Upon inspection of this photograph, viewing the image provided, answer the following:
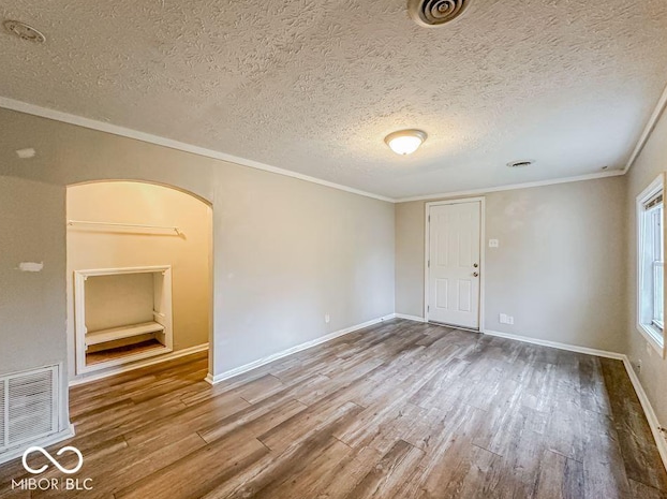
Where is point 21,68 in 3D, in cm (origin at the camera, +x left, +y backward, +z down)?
(171, -154, -99)

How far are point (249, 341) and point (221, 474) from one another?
1.56 metres

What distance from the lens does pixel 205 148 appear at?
2777mm

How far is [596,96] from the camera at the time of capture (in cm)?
181

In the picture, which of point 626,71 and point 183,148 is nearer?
point 626,71

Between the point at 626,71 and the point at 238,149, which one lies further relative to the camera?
the point at 238,149

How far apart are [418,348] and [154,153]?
12.5 ft

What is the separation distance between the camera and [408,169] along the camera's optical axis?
3477mm

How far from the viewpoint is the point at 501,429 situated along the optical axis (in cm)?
215

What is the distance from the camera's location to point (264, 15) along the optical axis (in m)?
1.21

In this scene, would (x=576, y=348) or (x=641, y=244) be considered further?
(x=576, y=348)

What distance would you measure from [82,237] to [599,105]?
15.5 ft

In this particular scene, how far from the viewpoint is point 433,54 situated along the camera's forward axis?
143 centimetres

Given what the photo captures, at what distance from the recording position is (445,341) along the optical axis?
4.14 meters

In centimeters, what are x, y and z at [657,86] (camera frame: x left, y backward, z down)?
(-196, -169, -98)

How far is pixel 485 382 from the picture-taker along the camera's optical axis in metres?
2.90

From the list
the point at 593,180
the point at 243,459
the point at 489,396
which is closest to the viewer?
the point at 243,459

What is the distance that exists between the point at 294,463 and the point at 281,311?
74.9 inches

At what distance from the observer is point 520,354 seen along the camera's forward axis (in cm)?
365

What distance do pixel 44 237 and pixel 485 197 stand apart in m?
5.22

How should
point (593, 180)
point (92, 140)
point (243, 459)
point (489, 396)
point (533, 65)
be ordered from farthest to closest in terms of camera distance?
point (593, 180)
point (489, 396)
point (92, 140)
point (243, 459)
point (533, 65)

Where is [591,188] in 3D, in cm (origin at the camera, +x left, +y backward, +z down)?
(-339, -367, -80)

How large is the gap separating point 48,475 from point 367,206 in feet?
15.0
